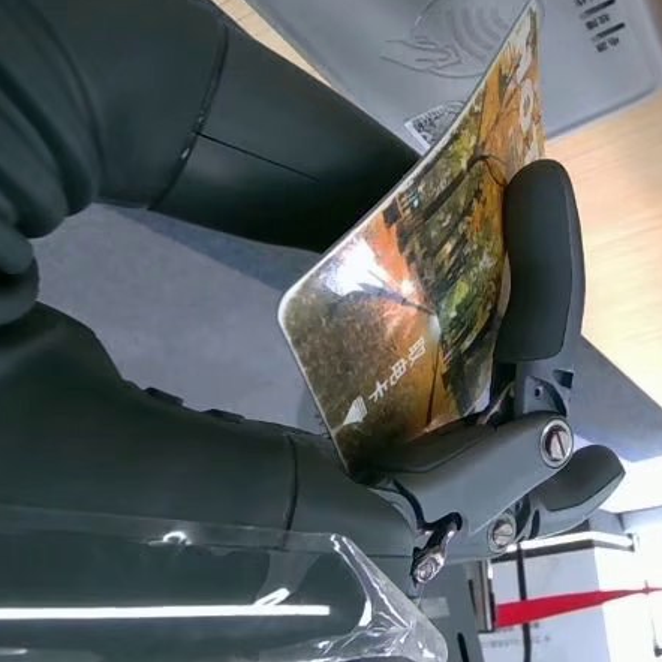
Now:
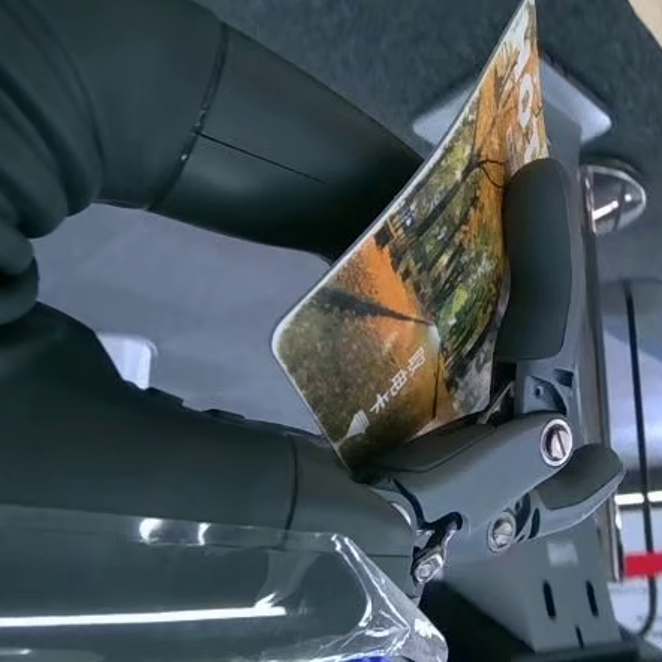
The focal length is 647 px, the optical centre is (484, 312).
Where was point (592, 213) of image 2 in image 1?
hidden
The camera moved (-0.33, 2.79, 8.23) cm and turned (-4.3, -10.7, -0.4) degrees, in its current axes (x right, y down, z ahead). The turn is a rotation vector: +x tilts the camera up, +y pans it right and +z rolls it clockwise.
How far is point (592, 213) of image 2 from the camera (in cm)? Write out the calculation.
In image 1: hidden, so can't triangulate
Estimated depth ≈ 167.6 cm
